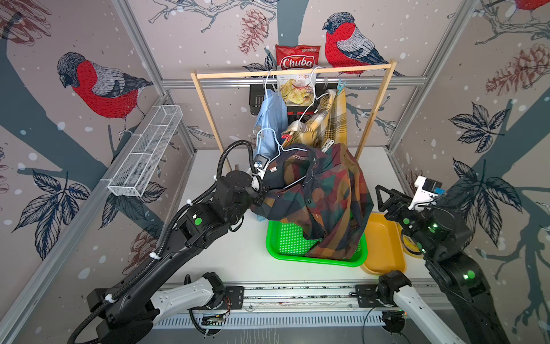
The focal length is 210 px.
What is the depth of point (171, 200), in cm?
106.9
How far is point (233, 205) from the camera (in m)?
0.455
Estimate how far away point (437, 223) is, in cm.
43.1
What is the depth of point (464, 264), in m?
0.434
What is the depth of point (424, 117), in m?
0.989
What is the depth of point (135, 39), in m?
0.789
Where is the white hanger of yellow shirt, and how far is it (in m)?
(325, 94), 0.732 m
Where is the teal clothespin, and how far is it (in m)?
(340, 87), 0.790 m
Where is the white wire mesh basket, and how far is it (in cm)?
(133, 177), 71.2 cm
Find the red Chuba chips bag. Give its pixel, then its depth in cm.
(296, 90), 87.6 cm
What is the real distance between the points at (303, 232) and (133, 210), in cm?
67.2
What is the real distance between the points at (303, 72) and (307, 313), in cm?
79.7
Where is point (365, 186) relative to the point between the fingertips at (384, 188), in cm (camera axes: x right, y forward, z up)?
0.0, 13.8, -0.8
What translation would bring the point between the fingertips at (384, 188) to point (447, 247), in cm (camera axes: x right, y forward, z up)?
3.3, -19.9, -10.2
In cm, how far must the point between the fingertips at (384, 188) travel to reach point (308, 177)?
23.3
